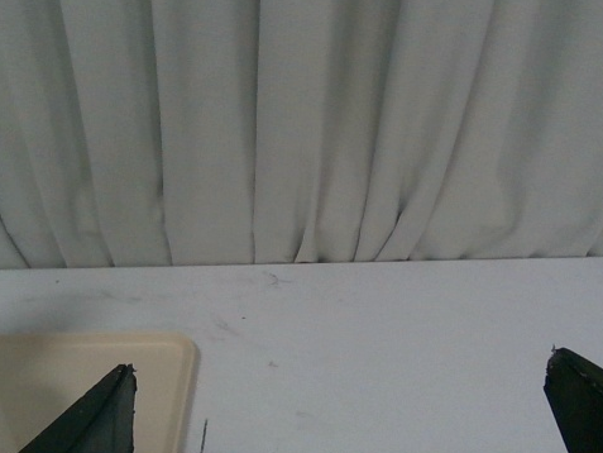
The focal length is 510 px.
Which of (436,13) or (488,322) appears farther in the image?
(488,322)

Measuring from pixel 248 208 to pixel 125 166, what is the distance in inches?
5.37

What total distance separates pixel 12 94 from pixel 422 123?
1.296 feet

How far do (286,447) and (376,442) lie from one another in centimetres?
7.1

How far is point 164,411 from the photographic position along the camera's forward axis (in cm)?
40.8

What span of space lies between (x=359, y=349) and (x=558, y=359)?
40.4cm

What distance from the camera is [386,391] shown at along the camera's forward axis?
0.439 metres

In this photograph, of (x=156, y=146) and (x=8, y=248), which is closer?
(x=156, y=146)

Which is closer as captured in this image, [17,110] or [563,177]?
[17,110]

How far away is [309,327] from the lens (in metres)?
0.515

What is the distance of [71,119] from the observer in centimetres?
49.6

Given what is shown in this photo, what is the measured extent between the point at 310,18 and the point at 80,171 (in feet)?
0.931

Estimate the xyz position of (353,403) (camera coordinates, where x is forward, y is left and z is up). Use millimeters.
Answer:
(426, -44, -151)

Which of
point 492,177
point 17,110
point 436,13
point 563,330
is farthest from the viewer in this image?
point 492,177

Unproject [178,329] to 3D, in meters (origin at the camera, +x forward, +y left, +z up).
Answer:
(0.510, 0.127, -0.106)

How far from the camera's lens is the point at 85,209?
55.3 centimetres

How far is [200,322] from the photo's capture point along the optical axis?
520 millimetres

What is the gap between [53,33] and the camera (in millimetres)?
453

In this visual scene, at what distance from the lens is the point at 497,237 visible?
1.995 feet

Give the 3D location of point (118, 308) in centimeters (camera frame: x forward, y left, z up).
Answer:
(53.9, 20.1, -8.9)

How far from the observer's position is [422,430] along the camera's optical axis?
40.2cm

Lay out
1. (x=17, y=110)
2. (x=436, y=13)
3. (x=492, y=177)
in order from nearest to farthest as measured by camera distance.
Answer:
(x=436, y=13) < (x=17, y=110) < (x=492, y=177)

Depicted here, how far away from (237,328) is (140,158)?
20.1cm
